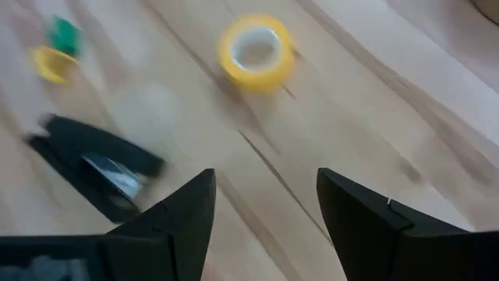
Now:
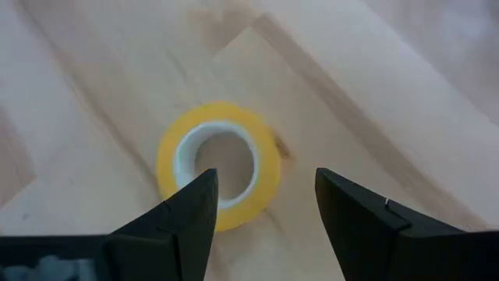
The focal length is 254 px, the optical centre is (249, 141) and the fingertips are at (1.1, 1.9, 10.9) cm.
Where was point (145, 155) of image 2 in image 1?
[203, 57]
